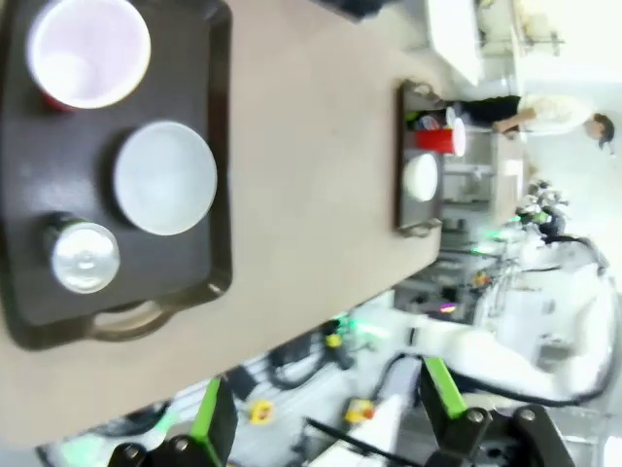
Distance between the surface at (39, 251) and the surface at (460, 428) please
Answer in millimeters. 369
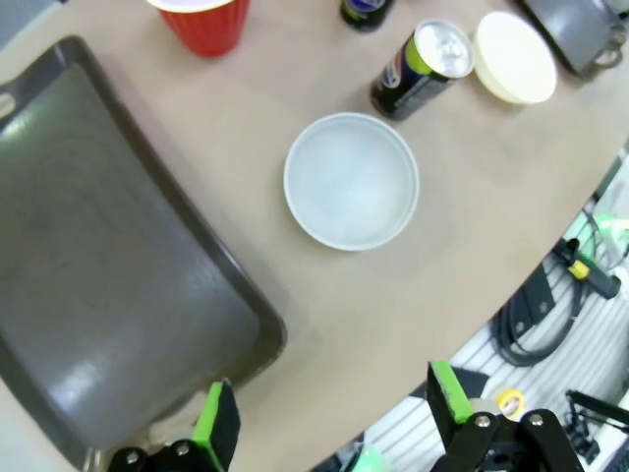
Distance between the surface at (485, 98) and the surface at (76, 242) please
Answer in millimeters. 433
